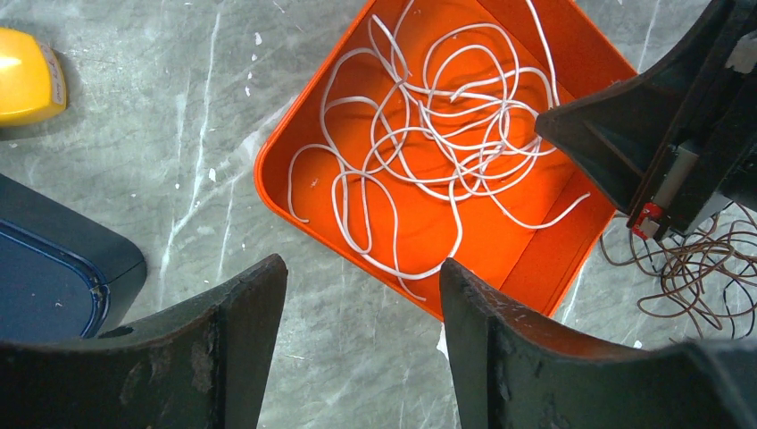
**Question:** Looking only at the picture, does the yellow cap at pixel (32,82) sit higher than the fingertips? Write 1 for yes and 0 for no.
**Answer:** 1

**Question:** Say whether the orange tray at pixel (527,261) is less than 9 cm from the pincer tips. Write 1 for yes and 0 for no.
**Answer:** 0

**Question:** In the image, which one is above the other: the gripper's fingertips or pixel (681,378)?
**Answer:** The gripper's fingertips

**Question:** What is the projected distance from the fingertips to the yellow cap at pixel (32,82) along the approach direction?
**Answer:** Approx. 7.9 cm

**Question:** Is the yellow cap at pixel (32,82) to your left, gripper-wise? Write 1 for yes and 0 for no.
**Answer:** 1

